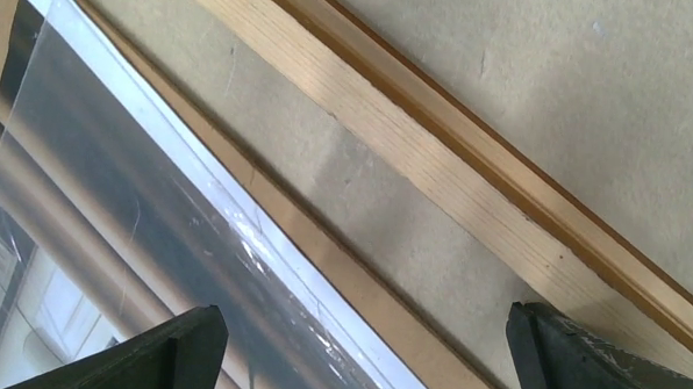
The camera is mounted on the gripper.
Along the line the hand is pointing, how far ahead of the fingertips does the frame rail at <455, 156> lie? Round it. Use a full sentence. To be level with the frame rail at <455, 156>, the gripper must still advance 0.03 metres.
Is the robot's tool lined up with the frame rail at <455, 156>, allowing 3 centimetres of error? no
